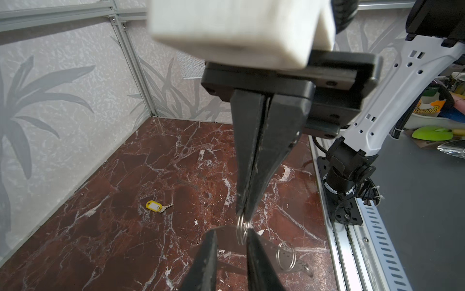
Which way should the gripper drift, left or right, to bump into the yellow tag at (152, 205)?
left
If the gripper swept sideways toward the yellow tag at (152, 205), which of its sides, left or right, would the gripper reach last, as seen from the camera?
left
